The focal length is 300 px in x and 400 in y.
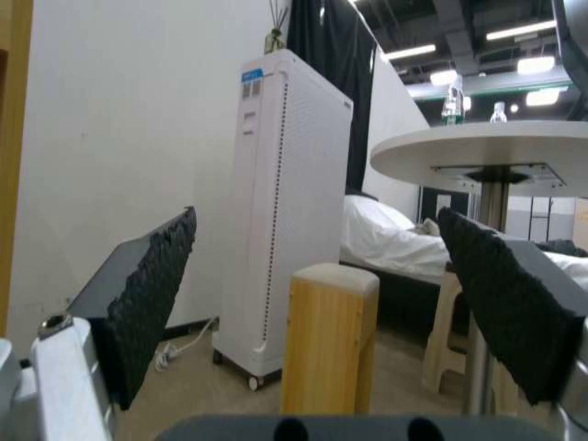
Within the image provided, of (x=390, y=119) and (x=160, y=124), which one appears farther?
(x=390, y=119)

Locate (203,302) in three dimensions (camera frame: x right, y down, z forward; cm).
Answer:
(-52.1, 34.9, 166.7)

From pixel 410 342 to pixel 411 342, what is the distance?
1.1 centimetres

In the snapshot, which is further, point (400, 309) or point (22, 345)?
point (400, 309)

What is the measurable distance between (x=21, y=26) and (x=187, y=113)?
3.373ft

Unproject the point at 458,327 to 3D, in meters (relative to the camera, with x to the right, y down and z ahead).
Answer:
(0.829, 0.411, 1.510)

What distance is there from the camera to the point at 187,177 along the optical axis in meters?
1.513

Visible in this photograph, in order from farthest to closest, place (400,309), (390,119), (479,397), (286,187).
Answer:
(390,119) > (400,309) > (286,187) > (479,397)

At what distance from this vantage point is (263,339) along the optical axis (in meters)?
1.171

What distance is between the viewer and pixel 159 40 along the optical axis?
52.97 inches

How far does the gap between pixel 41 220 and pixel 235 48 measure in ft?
3.696

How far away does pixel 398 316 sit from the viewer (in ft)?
7.096

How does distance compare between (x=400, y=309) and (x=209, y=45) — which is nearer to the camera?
(x=209, y=45)

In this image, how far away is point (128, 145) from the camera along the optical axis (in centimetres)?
128.2

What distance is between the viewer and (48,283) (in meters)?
1.091

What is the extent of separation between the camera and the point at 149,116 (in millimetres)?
1340

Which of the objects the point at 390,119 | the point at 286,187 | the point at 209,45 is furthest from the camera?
the point at 390,119

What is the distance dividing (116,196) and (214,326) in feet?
2.531

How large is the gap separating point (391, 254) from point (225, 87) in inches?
54.00

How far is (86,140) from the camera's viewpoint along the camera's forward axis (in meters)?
1.155

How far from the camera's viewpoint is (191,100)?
4.910 feet

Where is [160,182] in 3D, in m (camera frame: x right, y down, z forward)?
(-0.647, -0.136, 1.406)

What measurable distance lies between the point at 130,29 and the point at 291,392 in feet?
4.159
